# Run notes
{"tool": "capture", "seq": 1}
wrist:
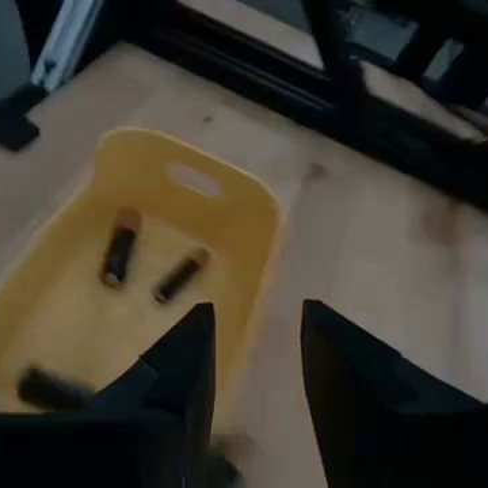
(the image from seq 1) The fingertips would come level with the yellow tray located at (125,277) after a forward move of 11.7 cm.
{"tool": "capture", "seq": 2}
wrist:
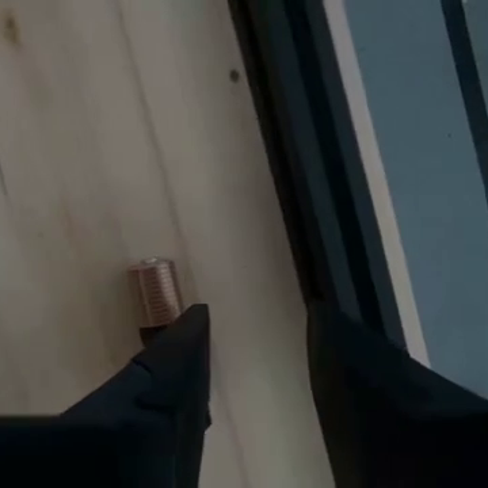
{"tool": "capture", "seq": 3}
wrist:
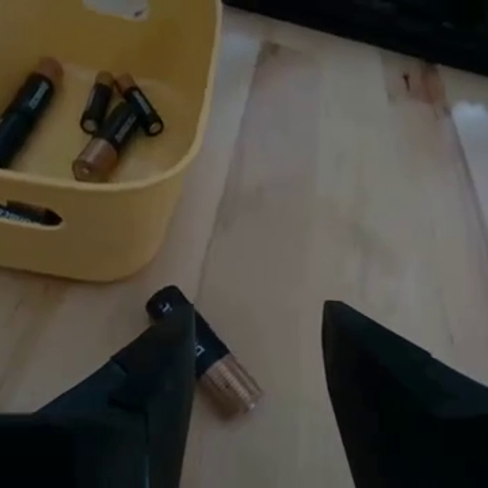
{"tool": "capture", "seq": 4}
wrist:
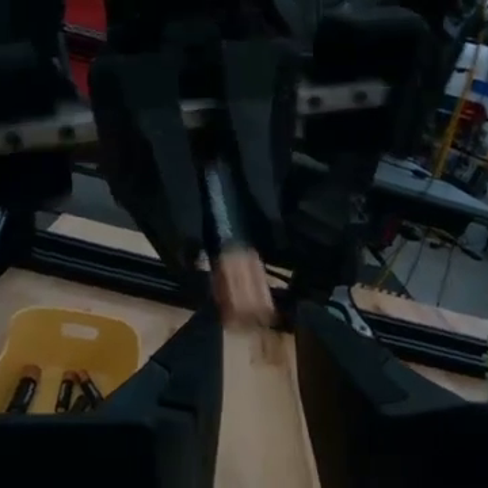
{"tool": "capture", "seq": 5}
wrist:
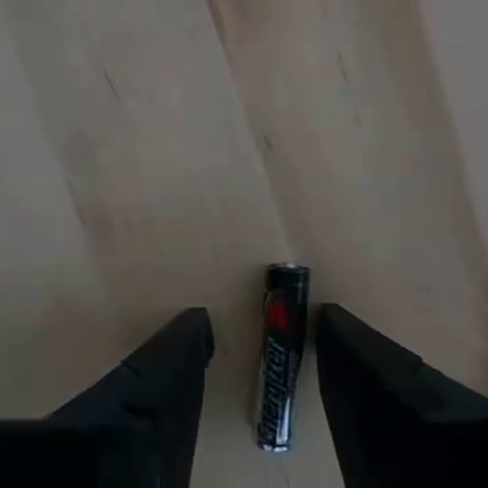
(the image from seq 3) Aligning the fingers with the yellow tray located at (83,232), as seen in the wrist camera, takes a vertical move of 1.1 cm up.
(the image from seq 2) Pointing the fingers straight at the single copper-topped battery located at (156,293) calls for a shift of 2.5 cm to the left and 0.0 cm up.
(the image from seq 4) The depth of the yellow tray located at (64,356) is 37.3 cm.
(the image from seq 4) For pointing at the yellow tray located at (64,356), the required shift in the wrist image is down.
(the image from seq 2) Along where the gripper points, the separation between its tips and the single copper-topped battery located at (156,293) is 1.5 cm.
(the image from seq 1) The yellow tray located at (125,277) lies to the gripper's left.
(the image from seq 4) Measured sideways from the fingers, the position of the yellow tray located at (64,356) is 13.3 cm to the left.
